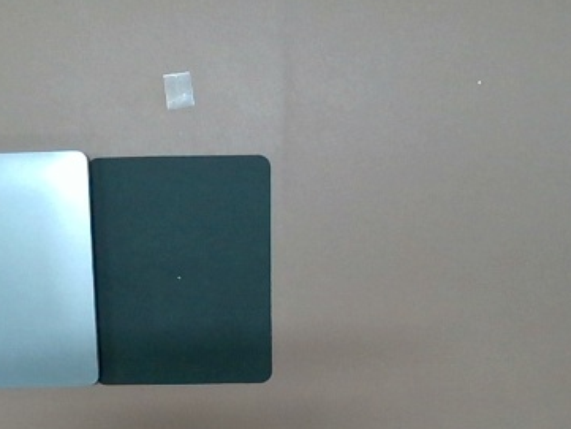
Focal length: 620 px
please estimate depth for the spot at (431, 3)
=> 21.8 inches
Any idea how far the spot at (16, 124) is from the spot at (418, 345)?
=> 16.1 inches
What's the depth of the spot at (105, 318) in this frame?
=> 20.8 inches
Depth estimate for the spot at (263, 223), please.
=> 21.4 inches
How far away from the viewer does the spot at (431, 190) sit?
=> 22.1 inches
